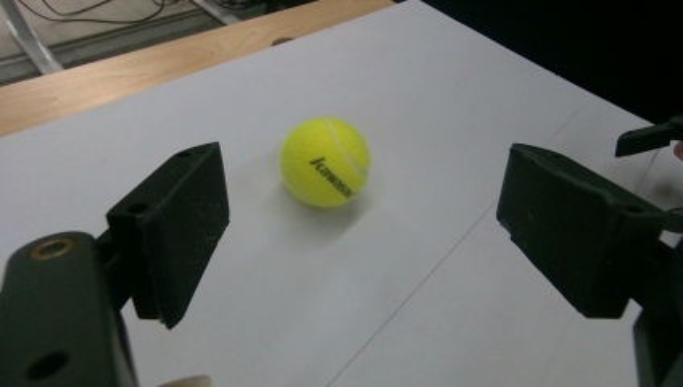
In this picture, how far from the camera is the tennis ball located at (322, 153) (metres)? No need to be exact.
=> The depth is 0.23 metres.
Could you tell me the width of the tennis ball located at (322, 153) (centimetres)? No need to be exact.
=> I'd estimate 6 centimetres.
